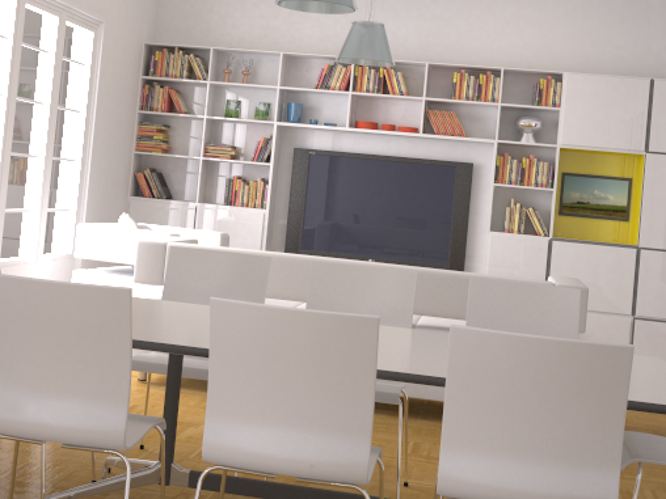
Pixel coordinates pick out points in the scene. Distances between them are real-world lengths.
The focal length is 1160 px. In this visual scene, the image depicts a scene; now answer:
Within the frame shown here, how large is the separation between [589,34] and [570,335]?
20.2 feet

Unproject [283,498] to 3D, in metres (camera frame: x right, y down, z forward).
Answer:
(-0.18, 0.89, 4.26)

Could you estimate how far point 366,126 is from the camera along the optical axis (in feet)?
34.7

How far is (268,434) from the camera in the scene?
3280 millimetres

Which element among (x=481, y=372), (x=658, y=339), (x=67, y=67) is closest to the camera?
(x=481, y=372)

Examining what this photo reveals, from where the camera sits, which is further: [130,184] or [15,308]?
[130,184]

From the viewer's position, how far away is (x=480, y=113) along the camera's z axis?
1067cm

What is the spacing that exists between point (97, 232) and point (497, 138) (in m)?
3.84

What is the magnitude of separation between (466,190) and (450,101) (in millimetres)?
831

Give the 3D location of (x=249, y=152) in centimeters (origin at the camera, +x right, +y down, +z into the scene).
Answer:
(-79, -92, 1097)

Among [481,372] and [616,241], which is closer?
[481,372]

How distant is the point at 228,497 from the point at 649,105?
264 inches

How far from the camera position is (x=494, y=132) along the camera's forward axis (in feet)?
35.0

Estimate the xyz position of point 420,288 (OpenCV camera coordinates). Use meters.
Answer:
(0.49, 0.22, 6.69)

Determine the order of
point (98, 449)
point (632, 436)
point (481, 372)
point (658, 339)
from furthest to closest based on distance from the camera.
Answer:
point (658, 339) > point (632, 436) > point (98, 449) > point (481, 372)

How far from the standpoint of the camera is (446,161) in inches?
420

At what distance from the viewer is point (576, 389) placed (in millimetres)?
3131

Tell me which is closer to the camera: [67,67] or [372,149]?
[67,67]

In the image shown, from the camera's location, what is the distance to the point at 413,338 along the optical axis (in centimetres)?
447

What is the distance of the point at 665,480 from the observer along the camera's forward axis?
19.3ft

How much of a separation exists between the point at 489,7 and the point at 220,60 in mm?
2576

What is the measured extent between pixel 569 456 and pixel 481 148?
25.2 ft

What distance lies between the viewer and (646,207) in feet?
33.5
